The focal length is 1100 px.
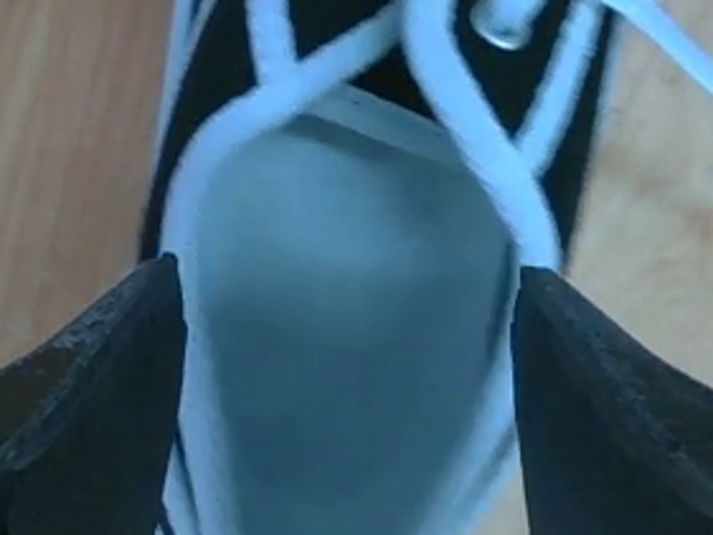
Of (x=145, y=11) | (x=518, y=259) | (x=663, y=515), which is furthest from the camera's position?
(x=145, y=11)

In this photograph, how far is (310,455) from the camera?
0.168m

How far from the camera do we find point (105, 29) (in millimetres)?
233

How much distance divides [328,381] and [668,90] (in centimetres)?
11.5

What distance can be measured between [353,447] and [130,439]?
0.205 ft

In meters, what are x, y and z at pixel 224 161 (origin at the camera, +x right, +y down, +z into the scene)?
(-0.020, -0.016, 0.162)

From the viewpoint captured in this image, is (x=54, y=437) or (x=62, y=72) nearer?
(x=54, y=437)

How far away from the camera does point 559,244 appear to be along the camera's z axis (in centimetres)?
17.0

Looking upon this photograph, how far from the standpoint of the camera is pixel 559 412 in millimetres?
112

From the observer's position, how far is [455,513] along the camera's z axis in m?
0.167

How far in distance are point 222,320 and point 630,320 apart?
4.38 inches

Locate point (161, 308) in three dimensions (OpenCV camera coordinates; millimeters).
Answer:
(-23, 5, 129)

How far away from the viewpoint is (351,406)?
16.9cm

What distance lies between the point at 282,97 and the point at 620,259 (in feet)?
0.362

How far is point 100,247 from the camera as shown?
0.787 feet

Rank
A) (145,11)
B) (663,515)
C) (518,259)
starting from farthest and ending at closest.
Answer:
(145,11), (518,259), (663,515)

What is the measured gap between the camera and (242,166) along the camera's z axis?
0.168m

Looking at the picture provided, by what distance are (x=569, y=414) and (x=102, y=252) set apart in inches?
6.03

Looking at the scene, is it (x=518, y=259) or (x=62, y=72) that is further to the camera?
(x=62, y=72)

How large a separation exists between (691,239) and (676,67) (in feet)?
0.126

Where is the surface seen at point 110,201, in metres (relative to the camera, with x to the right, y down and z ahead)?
(-0.054, -0.015, 0.239)

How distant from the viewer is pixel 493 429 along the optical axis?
167 mm
